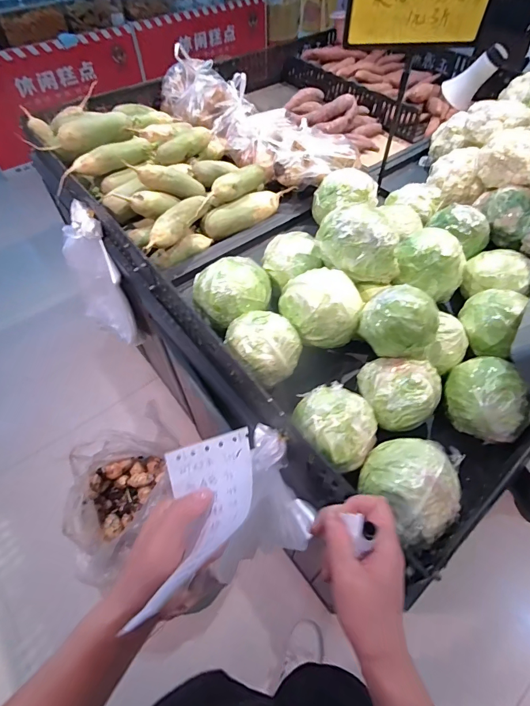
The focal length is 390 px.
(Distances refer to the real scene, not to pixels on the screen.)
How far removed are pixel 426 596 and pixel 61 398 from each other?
1.559 metres

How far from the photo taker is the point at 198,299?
77.7cm

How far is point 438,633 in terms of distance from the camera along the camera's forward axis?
1291mm

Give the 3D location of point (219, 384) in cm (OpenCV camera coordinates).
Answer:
(-9.1, 6.2, 79.1)

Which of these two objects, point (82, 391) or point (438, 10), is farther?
point (82, 391)

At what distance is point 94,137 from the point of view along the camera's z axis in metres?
1.062

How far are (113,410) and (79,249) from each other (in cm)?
83.2

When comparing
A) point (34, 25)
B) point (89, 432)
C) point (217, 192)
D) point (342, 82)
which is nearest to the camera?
point (217, 192)

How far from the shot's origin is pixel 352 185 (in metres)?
0.918

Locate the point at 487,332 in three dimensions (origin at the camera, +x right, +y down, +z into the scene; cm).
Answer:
(42.9, -4.1, 72.6)

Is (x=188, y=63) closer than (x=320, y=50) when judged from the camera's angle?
Yes

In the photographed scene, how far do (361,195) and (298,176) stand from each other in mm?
197

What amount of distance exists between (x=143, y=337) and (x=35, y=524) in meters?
0.823

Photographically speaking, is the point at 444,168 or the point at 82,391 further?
the point at 82,391

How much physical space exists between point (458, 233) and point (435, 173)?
0.320 meters

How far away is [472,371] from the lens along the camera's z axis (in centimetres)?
66.3

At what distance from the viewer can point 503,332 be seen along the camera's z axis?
695 mm

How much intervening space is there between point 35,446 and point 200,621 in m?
0.910

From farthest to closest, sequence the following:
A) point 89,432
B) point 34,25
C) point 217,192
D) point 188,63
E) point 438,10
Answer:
point 34,25 → point 89,432 → point 188,63 → point 217,192 → point 438,10

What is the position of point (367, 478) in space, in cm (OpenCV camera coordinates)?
(15.6, 18.8, 59.3)

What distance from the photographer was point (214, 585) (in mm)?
1268

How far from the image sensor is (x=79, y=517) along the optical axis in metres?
1.322

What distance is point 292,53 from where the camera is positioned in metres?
1.496
